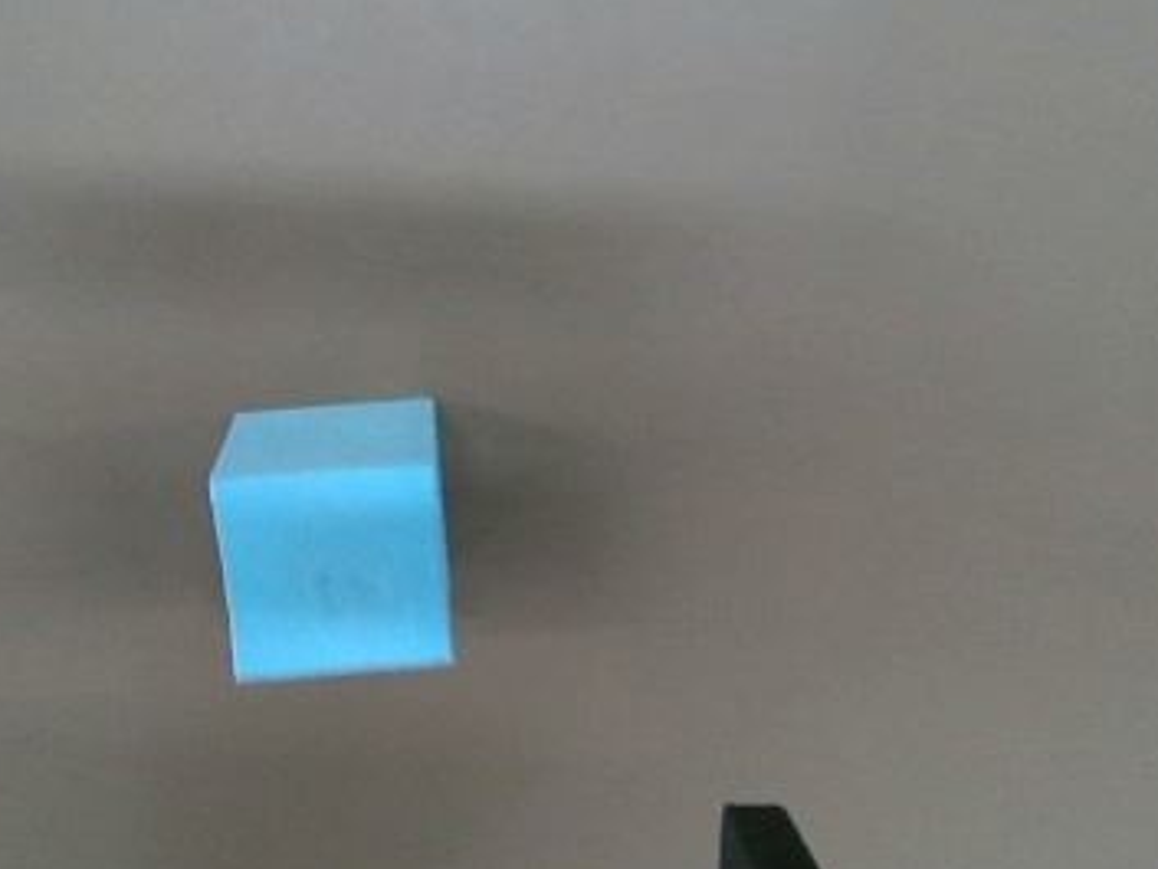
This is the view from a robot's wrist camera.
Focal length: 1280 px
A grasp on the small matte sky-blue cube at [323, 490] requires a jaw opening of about 6.0 centimeters.
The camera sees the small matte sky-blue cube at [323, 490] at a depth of 34.0 centimeters.
